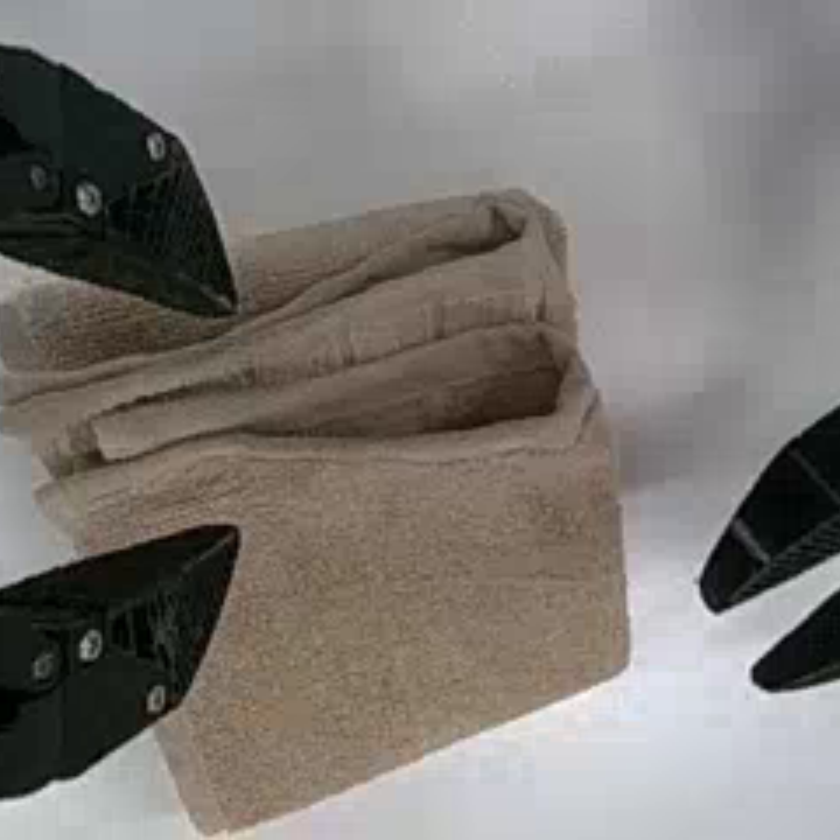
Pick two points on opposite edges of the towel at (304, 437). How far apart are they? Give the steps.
True size ≈ 19.5 cm
Endpoints: (260, 236), (379, 776)
Apparent size = √((379 - 260)² + (776 - 236)²) = 553 px
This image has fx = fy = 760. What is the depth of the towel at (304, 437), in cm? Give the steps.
Depth = focal length × true size / apparent size = 760 × 19.5 / 553 = 26.8 cm
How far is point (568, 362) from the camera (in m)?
0.264
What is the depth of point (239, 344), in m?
0.229
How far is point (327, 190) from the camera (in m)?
0.251
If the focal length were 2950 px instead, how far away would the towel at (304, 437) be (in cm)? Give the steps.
Depth = focal length × true size / apparent size = 2950 × 19.5 / 553 = 104.0 cm
